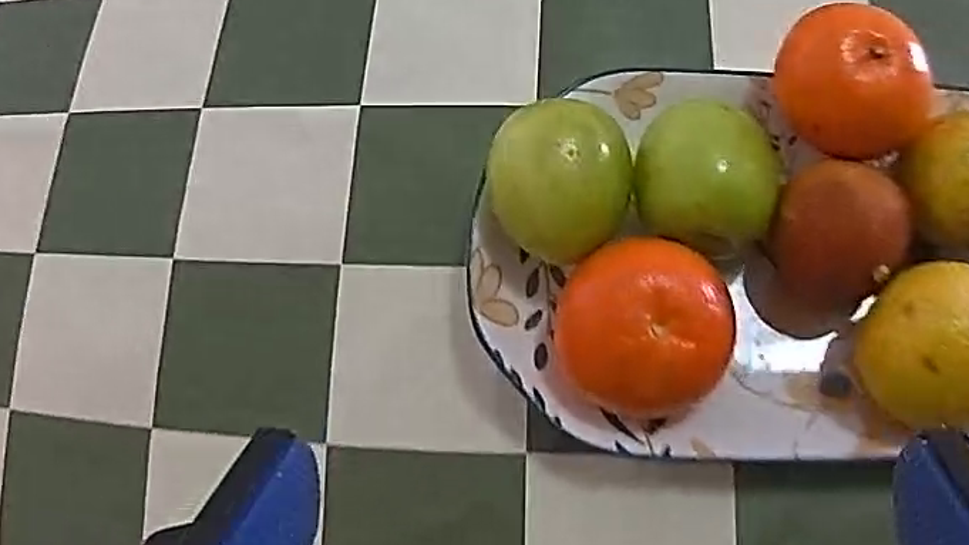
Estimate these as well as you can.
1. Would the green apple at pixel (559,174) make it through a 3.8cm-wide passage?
no
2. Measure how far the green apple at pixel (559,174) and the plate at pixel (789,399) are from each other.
about 12.1cm
